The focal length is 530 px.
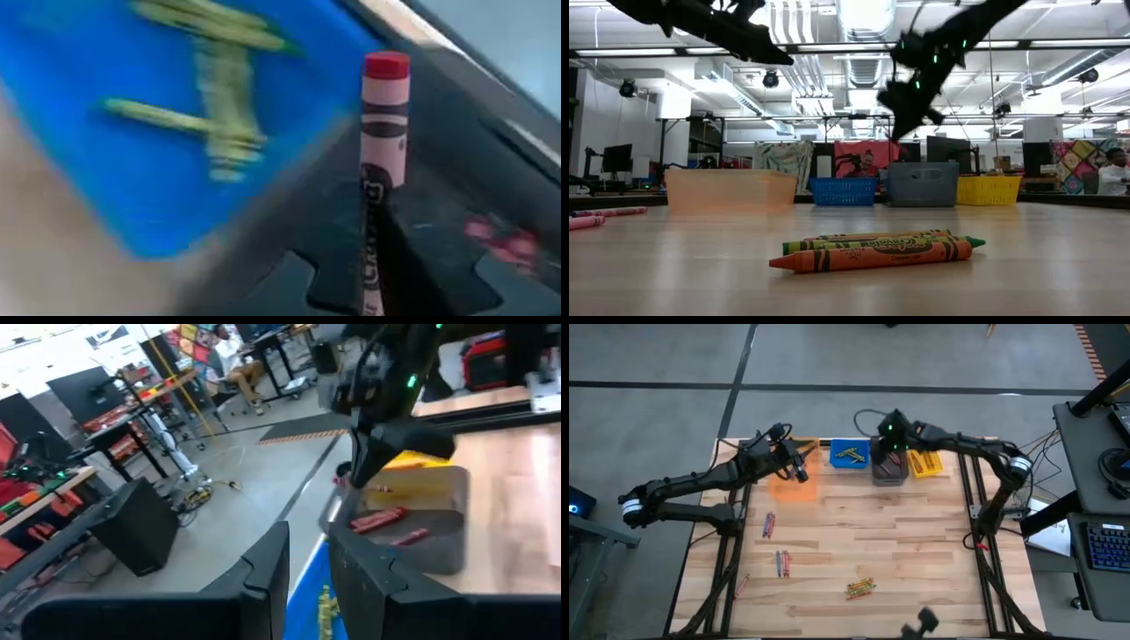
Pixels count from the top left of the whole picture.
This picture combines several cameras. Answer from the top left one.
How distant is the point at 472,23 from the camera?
114.1 cm

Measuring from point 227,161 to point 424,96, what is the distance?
0.087 metres

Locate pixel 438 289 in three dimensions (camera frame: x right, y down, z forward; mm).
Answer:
(20, 17, 68)

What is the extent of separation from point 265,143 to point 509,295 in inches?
7.21

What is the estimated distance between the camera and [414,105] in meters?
0.207

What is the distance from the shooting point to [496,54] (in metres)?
1.116

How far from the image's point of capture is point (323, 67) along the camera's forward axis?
9.26 inches

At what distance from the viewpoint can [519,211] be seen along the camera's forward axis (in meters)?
0.218

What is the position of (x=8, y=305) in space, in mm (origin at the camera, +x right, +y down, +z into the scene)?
(-115, 63, 244)

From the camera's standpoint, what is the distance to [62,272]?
0.246m

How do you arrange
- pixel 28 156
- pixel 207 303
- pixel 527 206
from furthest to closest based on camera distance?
1. pixel 28 156
2. pixel 207 303
3. pixel 527 206

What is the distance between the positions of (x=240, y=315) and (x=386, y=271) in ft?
0.135

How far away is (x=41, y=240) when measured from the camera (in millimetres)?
251

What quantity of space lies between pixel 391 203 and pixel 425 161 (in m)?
0.150

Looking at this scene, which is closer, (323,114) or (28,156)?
(323,114)

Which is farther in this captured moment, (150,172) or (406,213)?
(150,172)

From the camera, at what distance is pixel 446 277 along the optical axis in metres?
0.068
